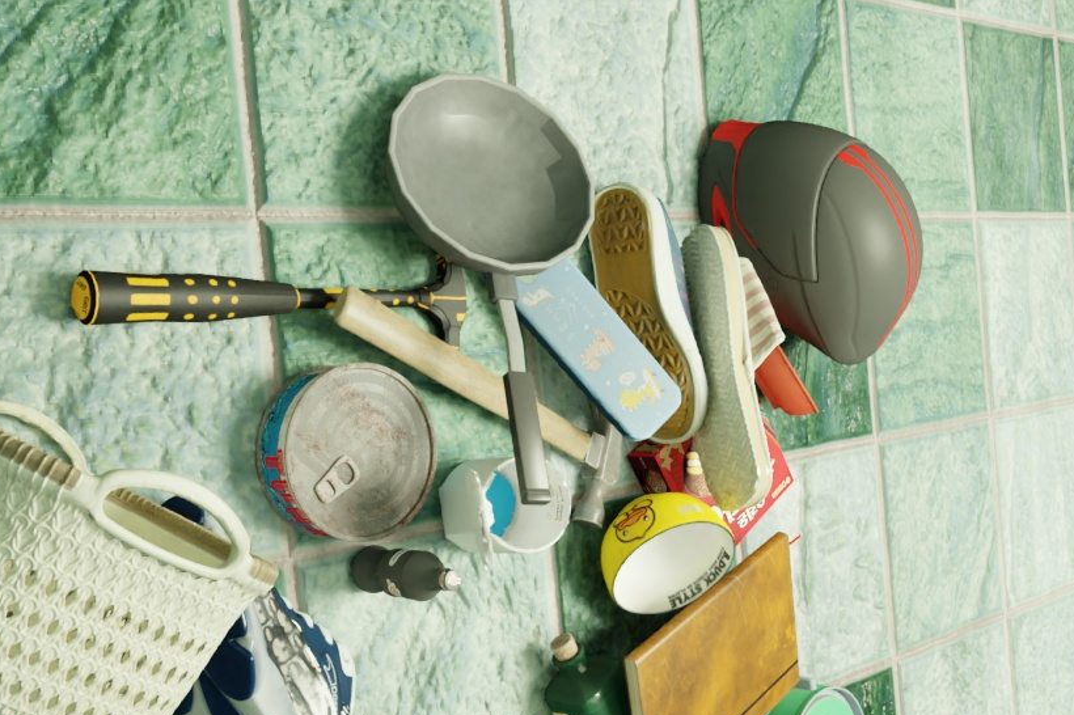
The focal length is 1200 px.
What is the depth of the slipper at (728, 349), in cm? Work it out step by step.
Edge pixels: (698, 225), (741, 510)
Actual span across the view ≈ 25.7 cm
Span in the image = √((741 - 698)² + (510 - 225)²) = 288 px
Distance = focal length × actual span / span in the image = 1200 × 25.7 / 288 = 107.1 cm
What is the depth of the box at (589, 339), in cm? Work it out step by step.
Edge pixels: (519, 277), (653, 435)
Actual span across the view ≈ 17.2 cm
Span in the image = √((653 - 519)² + (435 - 277)²) = 207 px
Distance = focal length × actual span / span in the image = 1200 × 17.2 / 207 = 99.7 cm
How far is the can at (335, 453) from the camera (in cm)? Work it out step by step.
Edge pixels: (256, 452), (437, 452)
Actual span across the view ≈ 13.3 cm
Span in the image = 437 - 256 = 181 px
Distance = focal length × actual span / span in the image = 1200 × 13.3 / 181 = 88.2 cm
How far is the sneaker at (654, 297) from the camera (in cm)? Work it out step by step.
Edge pixels: (616, 183), (680, 442)
Actual span across the view ≈ 23.9 cm
Span in the image = √((680 - 616)² + (442 - 183)²) = 267 px
Distance = focal length × actual span / span in the image = 1200 × 23.9 / 267 = 107.4 cm
